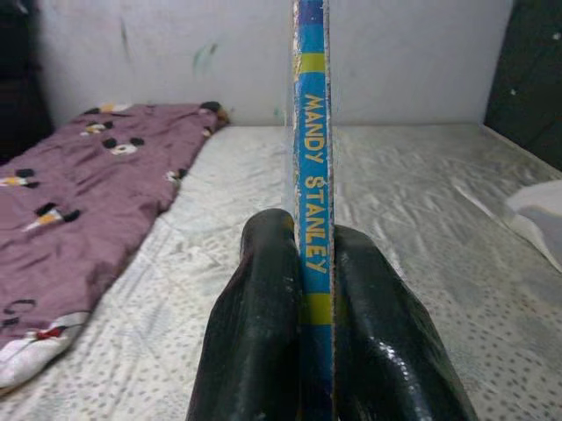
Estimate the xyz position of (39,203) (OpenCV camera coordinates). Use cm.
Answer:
(-60.4, -1.9, 87.3)

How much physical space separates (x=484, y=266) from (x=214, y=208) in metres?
0.588

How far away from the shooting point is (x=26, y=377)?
465 mm

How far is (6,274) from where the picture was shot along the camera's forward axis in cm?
62.8

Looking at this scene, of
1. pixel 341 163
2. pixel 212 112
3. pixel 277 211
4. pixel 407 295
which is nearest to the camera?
pixel 407 295

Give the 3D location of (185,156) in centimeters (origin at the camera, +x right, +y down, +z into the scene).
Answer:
(-31.1, -17.3, 112.2)

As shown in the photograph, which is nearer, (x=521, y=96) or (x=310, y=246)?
(x=310, y=246)

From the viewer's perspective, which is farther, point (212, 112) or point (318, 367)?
point (212, 112)

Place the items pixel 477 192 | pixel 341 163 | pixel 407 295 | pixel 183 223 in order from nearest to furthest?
pixel 407 295 → pixel 183 223 → pixel 477 192 → pixel 341 163

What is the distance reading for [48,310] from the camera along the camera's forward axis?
54.2 centimetres

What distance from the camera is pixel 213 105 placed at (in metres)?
1.371

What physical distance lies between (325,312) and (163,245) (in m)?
0.716

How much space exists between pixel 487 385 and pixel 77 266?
663 millimetres

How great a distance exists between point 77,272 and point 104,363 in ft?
0.642

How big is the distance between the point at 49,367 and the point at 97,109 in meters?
1.197

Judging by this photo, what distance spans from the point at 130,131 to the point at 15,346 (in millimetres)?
925

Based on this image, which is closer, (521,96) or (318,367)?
(318,367)

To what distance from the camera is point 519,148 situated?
45.62 inches

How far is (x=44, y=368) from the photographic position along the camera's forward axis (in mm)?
485

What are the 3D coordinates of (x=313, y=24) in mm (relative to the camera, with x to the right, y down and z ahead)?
(7, -44, 83)

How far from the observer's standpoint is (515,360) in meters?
0.487

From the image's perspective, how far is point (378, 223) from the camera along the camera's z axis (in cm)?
79.5

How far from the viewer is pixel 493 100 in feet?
4.317
